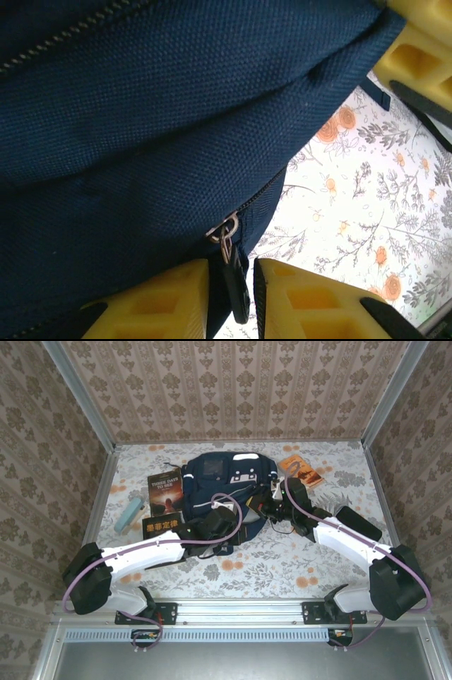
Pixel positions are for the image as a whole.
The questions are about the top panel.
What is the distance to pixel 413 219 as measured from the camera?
0.35m

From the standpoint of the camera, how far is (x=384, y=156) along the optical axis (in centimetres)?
34.5

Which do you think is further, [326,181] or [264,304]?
[326,181]

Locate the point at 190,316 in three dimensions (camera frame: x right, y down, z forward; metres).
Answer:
(-0.008, 0.031, 0.058)

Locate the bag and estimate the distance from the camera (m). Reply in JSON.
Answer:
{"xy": [142, 106], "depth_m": 0.052}

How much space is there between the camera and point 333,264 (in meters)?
0.28

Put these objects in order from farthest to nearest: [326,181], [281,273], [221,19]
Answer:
[326,181]
[281,273]
[221,19]

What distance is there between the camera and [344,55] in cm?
5.8

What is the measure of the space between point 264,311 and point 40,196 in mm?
58

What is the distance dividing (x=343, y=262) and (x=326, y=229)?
39 mm

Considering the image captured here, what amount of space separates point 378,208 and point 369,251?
55 mm

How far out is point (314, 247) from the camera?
26.8 centimetres

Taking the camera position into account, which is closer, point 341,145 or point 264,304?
point 264,304

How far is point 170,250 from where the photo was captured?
0.220 feet

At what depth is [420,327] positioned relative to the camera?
0.32m

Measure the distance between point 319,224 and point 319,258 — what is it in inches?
1.29

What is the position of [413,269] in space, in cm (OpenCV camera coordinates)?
(22.7, 12.3, 33.4)

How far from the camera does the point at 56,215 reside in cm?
6.1
